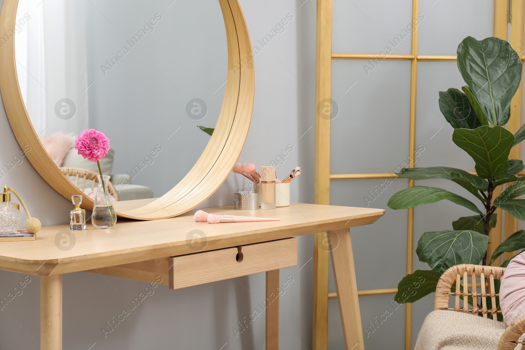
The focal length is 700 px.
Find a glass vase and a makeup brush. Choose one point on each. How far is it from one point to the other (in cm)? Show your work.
Glass vase: pixel (103, 206), depth ≈ 141.2 cm
Makeup brush: pixel (204, 216), depth ≈ 151.6 cm
Difference across the image ≈ 19.8 cm
Depth difference = 151.6 - 141.2 = 10.4 cm
Straight-line distance = sqrt(difference across the image^2 + depth difference^2) = sqrt(19.8^2 + 10.4^2) = 22.4 cm
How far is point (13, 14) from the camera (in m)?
1.359
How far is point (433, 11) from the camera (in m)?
2.059
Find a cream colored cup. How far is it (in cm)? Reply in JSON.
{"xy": [278, 194], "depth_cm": 180.4}
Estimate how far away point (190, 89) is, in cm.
175.4
